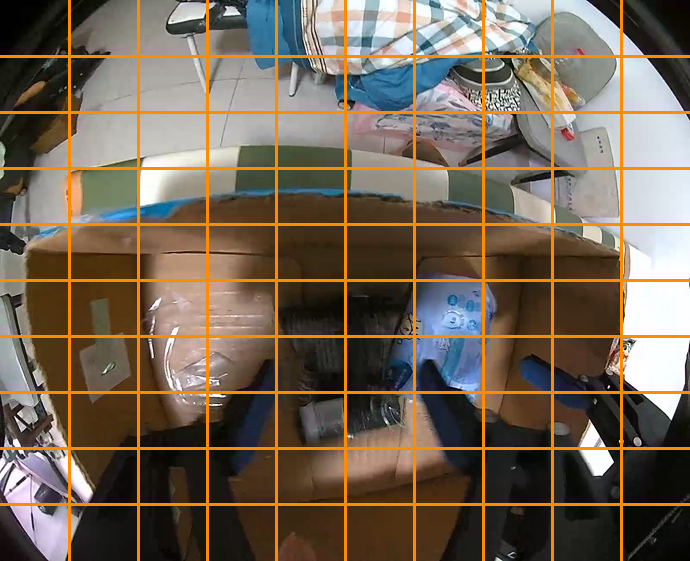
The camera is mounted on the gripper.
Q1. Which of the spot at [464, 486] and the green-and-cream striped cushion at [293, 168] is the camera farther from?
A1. spot at [464, 486]

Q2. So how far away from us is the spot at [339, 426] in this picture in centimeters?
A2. 18.6

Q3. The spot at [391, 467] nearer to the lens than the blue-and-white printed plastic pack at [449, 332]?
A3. no

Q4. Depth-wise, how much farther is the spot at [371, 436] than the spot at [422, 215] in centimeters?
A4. 12.5

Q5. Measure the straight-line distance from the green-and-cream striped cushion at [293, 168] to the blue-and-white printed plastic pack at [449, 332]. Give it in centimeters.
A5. 15.1

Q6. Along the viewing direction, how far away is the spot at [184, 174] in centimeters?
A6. 14.7

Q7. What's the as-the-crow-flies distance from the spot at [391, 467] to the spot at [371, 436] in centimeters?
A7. 5.4

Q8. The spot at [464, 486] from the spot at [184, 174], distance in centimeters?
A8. 39.0

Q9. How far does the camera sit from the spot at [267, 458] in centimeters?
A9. 19.0

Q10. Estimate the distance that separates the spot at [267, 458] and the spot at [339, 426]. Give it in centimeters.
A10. 7.4

